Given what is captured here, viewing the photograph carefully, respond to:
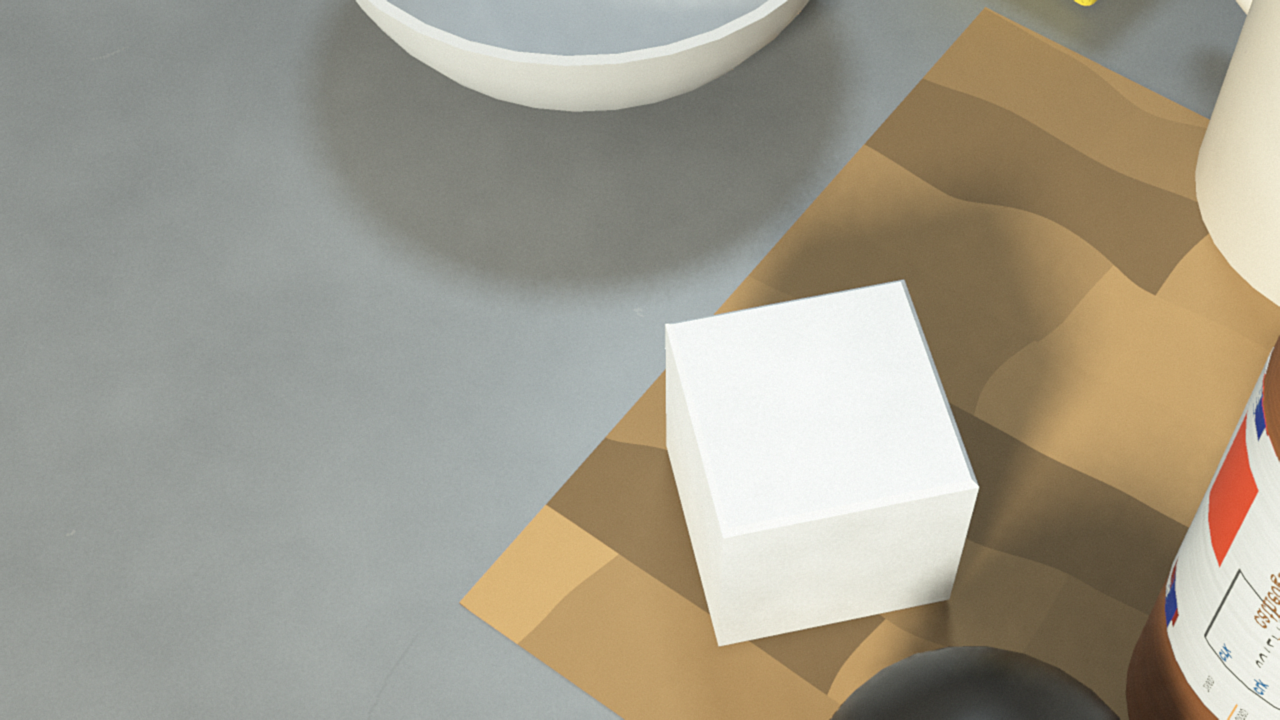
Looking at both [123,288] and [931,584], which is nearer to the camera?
[931,584]

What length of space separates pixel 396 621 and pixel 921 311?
0.478 feet

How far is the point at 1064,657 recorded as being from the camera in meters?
0.414

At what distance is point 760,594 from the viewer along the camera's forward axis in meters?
0.399

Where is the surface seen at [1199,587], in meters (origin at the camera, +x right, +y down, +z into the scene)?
(0.102, 0.041, 0.352)

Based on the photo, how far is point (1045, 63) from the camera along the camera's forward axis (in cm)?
50.8

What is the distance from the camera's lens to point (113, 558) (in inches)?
17.00

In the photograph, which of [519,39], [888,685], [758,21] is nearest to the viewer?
[888,685]

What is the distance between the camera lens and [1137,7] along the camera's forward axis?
1.703 feet

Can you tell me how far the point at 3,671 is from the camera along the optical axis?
16.42 inches

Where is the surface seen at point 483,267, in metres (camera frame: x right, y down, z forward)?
(-0.038, -0.023, 0.475)

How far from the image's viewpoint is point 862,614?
41.8 cm

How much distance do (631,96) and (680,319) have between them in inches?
2.15

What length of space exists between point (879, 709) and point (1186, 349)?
0.155 meters

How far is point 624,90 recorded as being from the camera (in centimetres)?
45.5

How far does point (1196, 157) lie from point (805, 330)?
14.7 cm

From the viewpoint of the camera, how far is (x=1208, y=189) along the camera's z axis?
47.3 centimetres

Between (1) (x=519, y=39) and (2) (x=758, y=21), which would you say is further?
(1) (x=519, y=39)

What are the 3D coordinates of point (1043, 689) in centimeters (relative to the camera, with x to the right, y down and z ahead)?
(7.2, 5.9, 34.4)

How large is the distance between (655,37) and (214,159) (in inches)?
4.69

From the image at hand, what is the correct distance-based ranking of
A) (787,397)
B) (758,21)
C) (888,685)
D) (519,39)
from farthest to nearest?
(519,39), (758,21), (787,397), (888,685)

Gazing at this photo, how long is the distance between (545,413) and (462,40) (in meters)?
0.089
